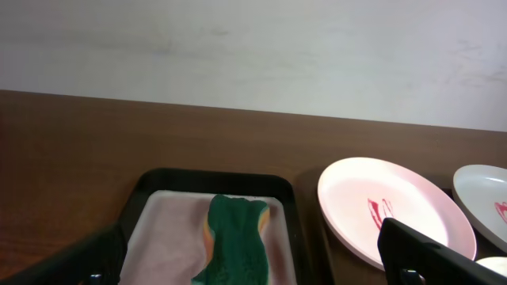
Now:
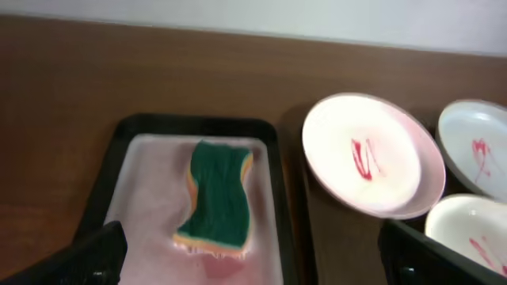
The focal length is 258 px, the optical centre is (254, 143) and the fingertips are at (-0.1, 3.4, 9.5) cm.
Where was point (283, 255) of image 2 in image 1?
out of view
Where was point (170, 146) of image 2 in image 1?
[188, 200]
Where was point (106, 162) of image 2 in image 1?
[125, 213]
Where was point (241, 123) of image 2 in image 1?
[257, 181]
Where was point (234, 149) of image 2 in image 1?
[252, 202]
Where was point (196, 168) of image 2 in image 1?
[213, 219]
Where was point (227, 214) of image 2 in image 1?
[245, 265]
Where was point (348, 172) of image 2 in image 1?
[369, 230]
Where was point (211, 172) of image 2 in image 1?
[228, 223]
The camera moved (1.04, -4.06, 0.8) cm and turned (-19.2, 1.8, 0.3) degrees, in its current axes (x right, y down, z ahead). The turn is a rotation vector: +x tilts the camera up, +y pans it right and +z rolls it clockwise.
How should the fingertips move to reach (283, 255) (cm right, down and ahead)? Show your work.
In image 1: out of view, so can't triangulate
Depth ~ 25.6 cm
Right of the camera = (x - centre x) * depth / focal length = (283 - 254) * 25.6 / 258 = 2.9 cm
Down from the camera = (y - centre y) * depth / focal length = (255 - 143) * 25.6 / 258 = 11.1 cm
Offset = (right, down, depth) - fingertips = (2.9, 11.1, 25.6) - (-0.1, 3.4, 9.5) = (3.0, 7.7, 16.1) cm
Between the fingers? no
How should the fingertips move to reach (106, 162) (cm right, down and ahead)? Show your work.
In image 1: (125, 213)
Lens distortion: small
Without the rotation = (125, 213) rotated by (19.2, -1.8, -0.3) degrees = (119, 126)
Parallax in y = 126 - 162 = -36 px
Pixels from centre = 126 - 143 = -17 px
Depth = (focal length * move down - pixels from centre * move ahead) / parallax = (258 * (-4.06) - (-17) * 0.8) / (-36) = (-1047.48 - (-13.6)) / (-36) = -1033.88 / (-36) = 28.7 cm
Right of the camera = (x - centre x) * depth / focal length = (106 - 254) * 28.7 / 258 = -16.5 cm
Down from the camera = (y - centre y) * depth / focal length = (162 - 143) * 28.7 / 258 = 2.1 cm
Offset = (right, down, depth) - fingertips = (-16.5, 2.1, 28.7) - (-0.1, 3.4, 9.5) = (-16.4, -1.3, 19.2) cm
Between the fingers? no
